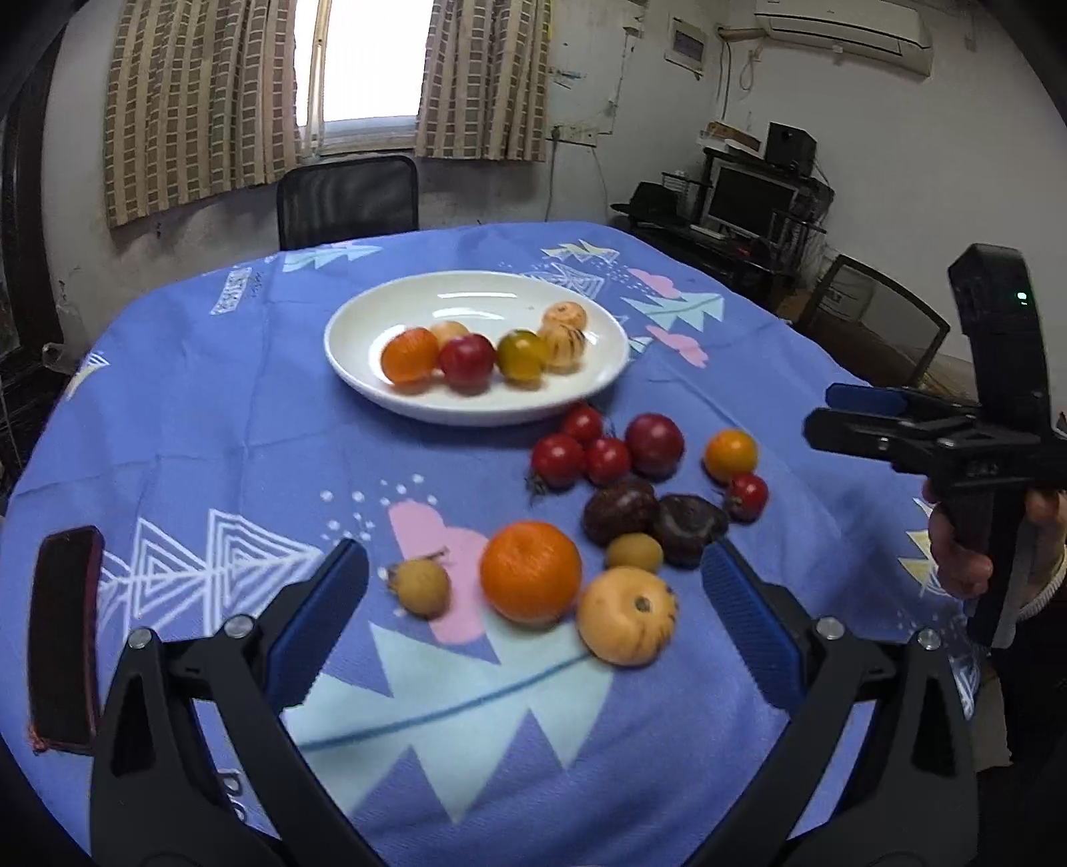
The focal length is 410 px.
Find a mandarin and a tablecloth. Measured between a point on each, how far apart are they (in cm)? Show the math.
Mandarin: at (530, 571), depth ≈ 16.0 cm
Tablecloth: at (201, 414), depth ≈ 24.3 cm
Difference in the image plane ≈ 26.7 cm
Depth difference = 24.3 - 16.0 = 8.3 cm
Distance = √(difference in the image plane² + depth difference²) = √(26.7² + 8.3²) = 28.0 cm
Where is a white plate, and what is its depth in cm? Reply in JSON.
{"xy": [373, 313], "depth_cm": 35.3}
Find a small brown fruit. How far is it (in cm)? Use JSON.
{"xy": [420, 587], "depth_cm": 16.2}
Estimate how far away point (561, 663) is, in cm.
15.6
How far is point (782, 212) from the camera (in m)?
1.12
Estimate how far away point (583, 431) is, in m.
0.26
